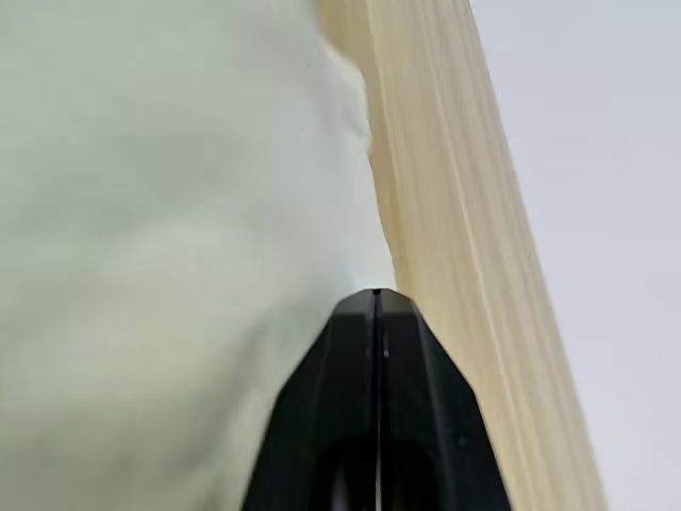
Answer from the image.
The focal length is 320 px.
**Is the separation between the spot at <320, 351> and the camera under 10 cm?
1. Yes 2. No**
1

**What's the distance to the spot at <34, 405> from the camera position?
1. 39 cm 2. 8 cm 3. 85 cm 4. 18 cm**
2

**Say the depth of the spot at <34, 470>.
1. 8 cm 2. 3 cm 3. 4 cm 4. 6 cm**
1

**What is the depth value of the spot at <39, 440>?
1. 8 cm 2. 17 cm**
1

